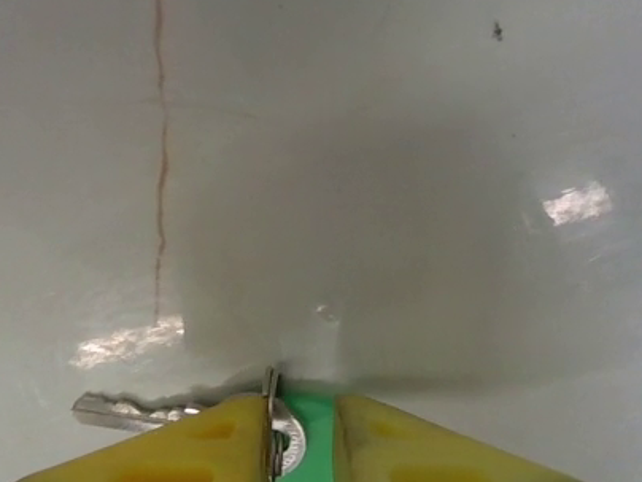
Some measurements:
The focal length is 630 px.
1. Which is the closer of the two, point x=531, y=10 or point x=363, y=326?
point x=531, y=10
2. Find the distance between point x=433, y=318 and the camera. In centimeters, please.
9.4
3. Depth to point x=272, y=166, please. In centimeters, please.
8.4
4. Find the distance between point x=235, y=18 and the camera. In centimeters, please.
7.5
